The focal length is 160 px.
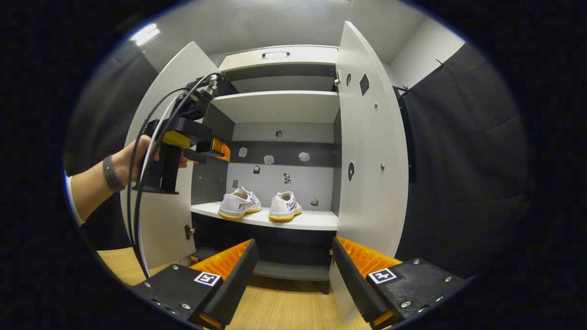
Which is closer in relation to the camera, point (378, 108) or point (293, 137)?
point (378, 108)

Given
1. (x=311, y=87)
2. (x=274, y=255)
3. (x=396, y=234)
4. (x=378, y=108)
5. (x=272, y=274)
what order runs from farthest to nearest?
1. (x=311, y=87)
2. (x=274, y=255)
3. (x=272, y=274)
4. (x=378, y=108)
5. (x=396, y=234)

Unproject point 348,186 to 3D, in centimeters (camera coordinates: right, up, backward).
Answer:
(11.9, -5.2, -31.8)

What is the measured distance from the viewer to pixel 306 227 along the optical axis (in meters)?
0.376

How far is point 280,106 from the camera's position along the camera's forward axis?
1.786 feet

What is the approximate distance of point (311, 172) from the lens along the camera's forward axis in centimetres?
65.9

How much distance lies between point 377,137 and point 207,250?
646 millimetres

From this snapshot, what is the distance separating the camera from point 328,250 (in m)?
0.547

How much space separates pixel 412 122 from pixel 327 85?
2.239ft

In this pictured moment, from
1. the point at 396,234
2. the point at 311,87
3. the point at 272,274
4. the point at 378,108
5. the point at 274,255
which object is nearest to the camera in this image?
the point at 396,234

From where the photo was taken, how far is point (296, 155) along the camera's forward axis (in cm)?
67.6

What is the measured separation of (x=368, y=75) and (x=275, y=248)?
695 mm

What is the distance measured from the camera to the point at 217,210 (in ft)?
1.468

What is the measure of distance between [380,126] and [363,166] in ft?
0.281

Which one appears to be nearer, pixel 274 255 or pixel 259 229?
pixel 274 255

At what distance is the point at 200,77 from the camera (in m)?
0.374

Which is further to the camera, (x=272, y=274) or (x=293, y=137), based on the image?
(x=293, y=137)

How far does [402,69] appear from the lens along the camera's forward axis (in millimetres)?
1218

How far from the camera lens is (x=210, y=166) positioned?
1.826 ft

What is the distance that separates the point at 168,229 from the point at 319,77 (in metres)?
0.805

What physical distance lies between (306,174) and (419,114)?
0.896 m

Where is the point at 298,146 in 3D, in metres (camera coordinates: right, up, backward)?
(0.022, 0.094, -0.681)

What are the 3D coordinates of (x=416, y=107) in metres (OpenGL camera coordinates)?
(0.848, 0.453, -0.753)
